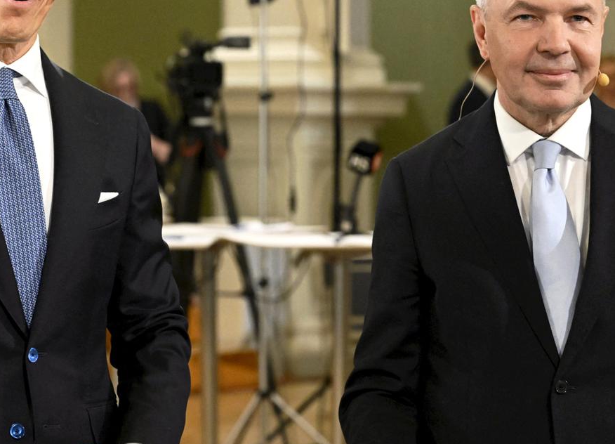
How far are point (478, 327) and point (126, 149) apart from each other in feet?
1.67

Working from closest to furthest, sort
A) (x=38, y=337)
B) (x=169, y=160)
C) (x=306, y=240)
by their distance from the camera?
(x=38, y=337)
(x=306, y=240)
(x=169, y=160)

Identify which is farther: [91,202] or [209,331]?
[209,331]

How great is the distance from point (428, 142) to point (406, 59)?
23.7 feet

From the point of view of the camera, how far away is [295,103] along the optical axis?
23.7 ft

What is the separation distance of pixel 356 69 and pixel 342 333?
3.89m

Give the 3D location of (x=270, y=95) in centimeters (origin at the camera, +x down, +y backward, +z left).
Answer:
(-43, -481, 13)

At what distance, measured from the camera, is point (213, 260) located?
421 centimetres

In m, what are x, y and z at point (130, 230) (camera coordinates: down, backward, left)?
(0.01, -1.83, 0.23)

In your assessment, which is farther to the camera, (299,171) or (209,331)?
(299,171)

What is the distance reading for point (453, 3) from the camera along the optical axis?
30.1ft

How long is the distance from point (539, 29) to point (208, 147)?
3117 mm

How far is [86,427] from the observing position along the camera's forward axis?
1.76 meters

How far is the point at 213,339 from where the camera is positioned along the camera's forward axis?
419 cm

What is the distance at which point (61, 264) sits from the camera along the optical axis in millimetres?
1729

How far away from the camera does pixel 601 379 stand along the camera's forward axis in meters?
1.78

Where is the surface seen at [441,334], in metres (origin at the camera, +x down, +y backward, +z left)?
(0.14, -1.81, -0.17)

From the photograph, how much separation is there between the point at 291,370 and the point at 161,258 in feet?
17.9

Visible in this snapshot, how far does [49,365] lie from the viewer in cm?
171

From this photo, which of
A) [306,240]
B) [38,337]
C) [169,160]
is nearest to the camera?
[38,337]

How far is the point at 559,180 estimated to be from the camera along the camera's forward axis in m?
1.84

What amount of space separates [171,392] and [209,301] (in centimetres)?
243

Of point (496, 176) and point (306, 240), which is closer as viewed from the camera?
point (496, 176)
